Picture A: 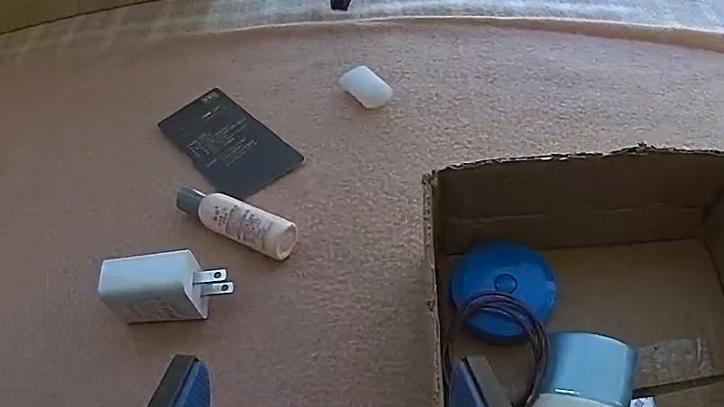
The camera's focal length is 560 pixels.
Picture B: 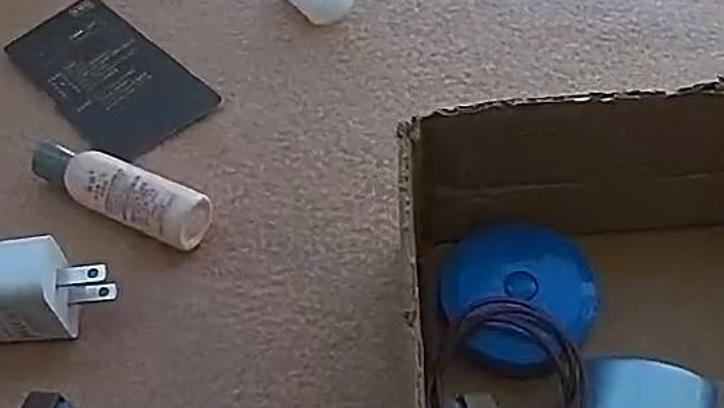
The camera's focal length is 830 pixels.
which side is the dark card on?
left
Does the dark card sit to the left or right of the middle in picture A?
left
